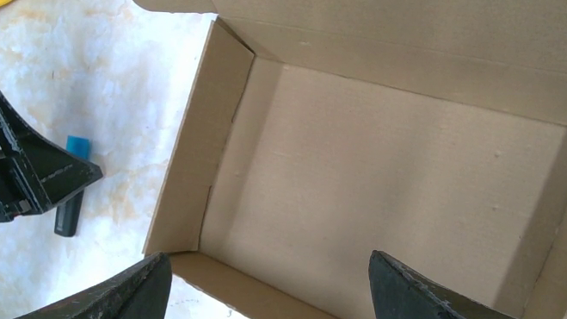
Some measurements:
From the camera's view, if a tape measure were pulled out from the blue cap at (77, 144) to reach the gripper, which way would it extend, left or right?
[A] left [B] right
Answer: B
Select true or false: in the wrist camera view, the gripper is to the left of the blue cap at (77, 144).
[A] true [B] false
Answer: B
